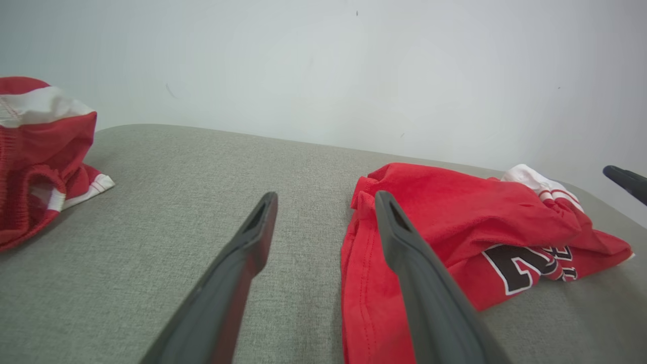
Q1. depth of the spot at pixel (407,230)
A1. The camera sees the spot at pixel (407,230) at a depth of 8.2 cm.

Q2. Give me the range from the camera to the spot at pixel (502,114).
A2. The camera is separated from the spot at pixel (502,114) by 60.2 cm.

Q3. Compute the depth of the spot at pixel (381,23) in camera coordinates.
A3. From where the picture was taken, the spot at pixel (381,23) is about 50.2 cm away.

Q4. When you look at this photo, can you tell me which of the two, the spot at pixel (512,39) or the spot at pixel (534,211), is positioned farther away from the camera that took it?
A4. Looking at the spot at pixel (512,39) and the spot at pixel (534,211), the one further back is the spot at pixel (512,39).

Q5. From this vantage point, how far off is the spot at pixel (558,291)?
A5. The camera sees the spot at pixel (558,291) at a depth of 22.4 cm.

Q6. So how far away from us is the spot at pixel (252,125) in this picture?
A6. From where the picture was taken, the spot at pixel (252,125) is about 58.7 cm away.

